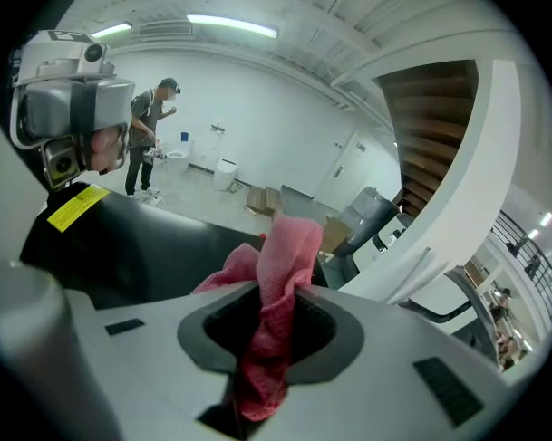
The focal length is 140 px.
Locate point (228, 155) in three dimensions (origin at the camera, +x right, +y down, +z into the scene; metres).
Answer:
(-1.050, -1.461, 2.778)

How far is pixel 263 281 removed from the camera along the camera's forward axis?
0.099m

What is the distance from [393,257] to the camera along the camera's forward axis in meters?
0.643

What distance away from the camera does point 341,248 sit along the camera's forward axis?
195.8 centimetres

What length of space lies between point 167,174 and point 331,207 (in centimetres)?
410.7

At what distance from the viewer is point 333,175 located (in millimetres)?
3154

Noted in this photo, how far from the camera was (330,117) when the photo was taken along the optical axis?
2.382 m

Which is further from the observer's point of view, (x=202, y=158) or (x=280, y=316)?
(x=202, y=158)

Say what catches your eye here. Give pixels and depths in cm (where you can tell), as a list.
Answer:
- yellow sticker (76, 206)
- mini fridge (147, 250)
- pink cloth (286, 250): 10.1 cm

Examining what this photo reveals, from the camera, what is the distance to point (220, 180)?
2.515 metres

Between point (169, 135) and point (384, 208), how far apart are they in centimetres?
439.7

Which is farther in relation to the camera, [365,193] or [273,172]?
[273,172]

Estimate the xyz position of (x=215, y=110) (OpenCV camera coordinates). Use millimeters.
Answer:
(-1232, -2267, 2180)

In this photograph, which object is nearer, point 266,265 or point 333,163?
point 266,265

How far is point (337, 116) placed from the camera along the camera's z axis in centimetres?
236.7

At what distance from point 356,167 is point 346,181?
446 mm

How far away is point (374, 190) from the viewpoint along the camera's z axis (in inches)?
67.86

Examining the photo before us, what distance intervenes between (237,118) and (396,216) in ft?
10.335
